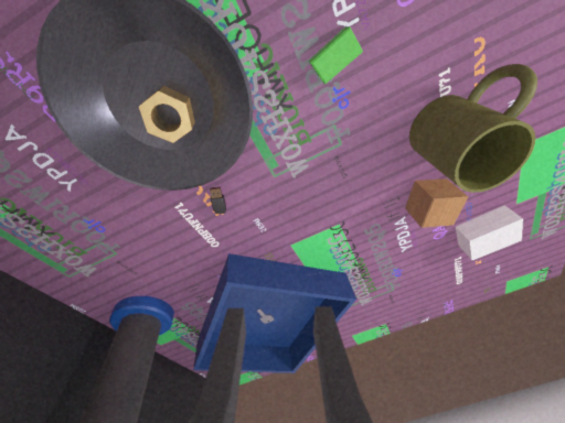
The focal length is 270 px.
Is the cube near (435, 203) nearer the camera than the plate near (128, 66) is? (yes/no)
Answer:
no
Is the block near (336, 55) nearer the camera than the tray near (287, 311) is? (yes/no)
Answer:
yes
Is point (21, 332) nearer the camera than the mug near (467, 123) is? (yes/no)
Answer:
no
